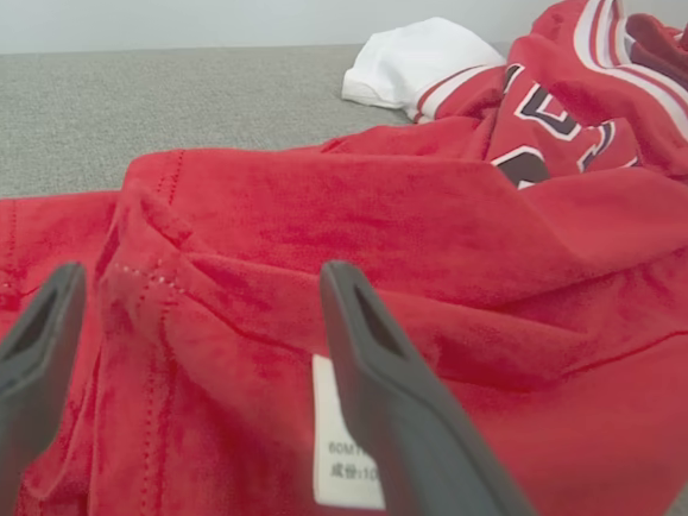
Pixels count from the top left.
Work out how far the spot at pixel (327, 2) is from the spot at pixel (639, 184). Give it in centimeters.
Roughly 45.1 centimeters in a straight line.
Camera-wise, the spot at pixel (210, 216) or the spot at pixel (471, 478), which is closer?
The spot at pixel (471, 478) is closest.
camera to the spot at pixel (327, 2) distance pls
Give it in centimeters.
That's 59.7 centimeters.
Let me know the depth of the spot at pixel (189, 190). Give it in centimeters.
17.9 centimeters.
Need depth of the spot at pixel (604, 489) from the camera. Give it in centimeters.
Depth: 16.8 centimeters.
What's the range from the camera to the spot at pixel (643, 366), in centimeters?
The spot at pixel (643, 366) sits about 19.6 centimeters away.
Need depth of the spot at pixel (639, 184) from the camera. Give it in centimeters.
Depth: 22.9 centimeters.
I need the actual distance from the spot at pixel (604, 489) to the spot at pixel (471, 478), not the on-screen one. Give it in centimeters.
Roughly 11.5 centimeters.
